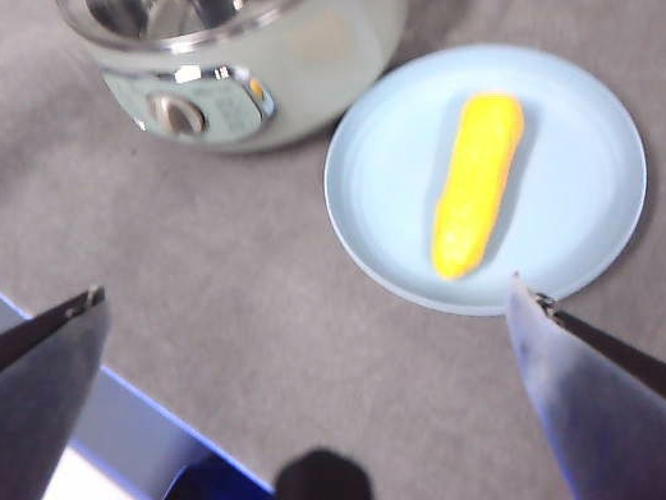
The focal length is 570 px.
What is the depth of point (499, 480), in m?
0.093
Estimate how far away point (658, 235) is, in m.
0.346
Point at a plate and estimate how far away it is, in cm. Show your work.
Pixel: (584, 155)
Edges: (324, 180), (647, 180)
Apparent size = 647 - 324 = 323 px
True size ≈ 19.9 cm
Distance from the camera = focal length * true size / apparent size = 570 * 19.9 / 323 = 35.1 cm
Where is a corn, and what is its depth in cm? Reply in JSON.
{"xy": [476, 186], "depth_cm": 35.5}
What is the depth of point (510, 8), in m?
0.455
